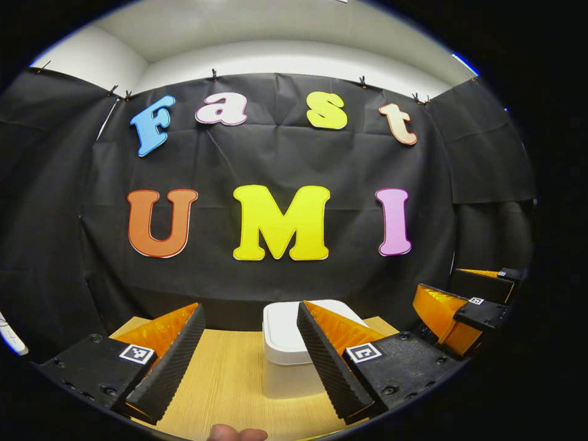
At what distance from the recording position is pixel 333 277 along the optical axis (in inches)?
27.89

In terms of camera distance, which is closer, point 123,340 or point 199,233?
point 123,340

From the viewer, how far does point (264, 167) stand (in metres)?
0.706

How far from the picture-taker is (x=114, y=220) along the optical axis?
21.14 inches

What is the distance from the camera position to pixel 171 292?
1.952 ft

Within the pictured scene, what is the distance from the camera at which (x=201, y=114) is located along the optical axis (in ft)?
2.157

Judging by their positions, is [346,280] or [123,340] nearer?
[123,340]

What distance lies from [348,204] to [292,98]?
60.3cm

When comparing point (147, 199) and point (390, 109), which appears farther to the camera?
point (390, 109)

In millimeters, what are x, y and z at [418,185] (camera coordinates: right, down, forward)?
(587, -180, 770)

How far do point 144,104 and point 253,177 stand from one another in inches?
28.74

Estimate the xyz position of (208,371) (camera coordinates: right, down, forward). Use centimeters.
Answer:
(-22.5, 52.7, 38.2)

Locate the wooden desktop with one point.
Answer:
(226,380)

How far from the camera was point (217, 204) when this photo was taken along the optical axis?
66.7cm

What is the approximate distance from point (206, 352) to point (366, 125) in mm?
1245

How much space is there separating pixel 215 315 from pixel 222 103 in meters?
1.022

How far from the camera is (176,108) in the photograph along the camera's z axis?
0.629m

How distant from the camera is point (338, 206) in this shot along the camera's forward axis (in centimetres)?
73.1
